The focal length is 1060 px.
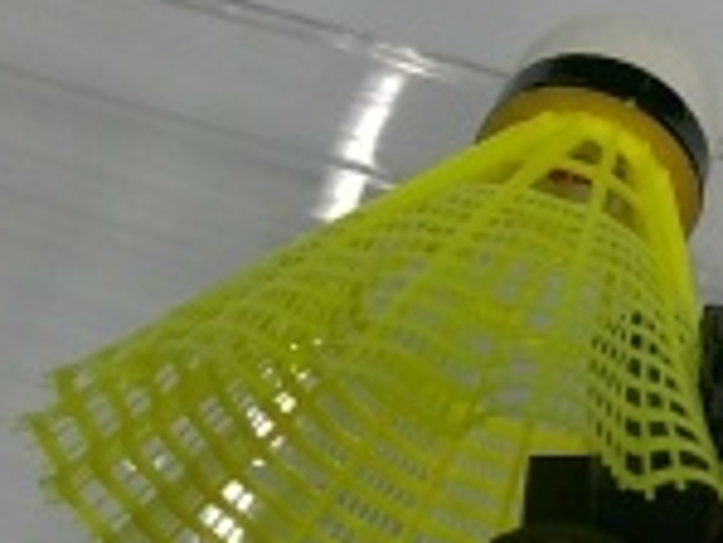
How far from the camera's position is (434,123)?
25.7 centimetres

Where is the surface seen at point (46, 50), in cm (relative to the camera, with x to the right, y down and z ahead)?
(-7.5, -5.3, 28.6)

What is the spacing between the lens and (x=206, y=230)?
265 millimetres

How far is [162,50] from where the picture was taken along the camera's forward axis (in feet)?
0.914

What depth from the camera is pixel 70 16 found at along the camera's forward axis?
28.7 centimetres

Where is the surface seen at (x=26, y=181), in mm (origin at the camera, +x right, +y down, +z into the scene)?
(-78, -21, 280)

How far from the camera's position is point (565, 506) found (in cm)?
8.7

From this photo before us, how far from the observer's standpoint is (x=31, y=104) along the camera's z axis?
0.284m

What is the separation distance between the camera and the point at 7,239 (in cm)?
27.8

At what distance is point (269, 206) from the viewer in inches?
10.35

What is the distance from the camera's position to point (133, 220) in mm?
270

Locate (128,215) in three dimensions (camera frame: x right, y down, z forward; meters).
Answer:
(-0.053, -0.013, 0.271)
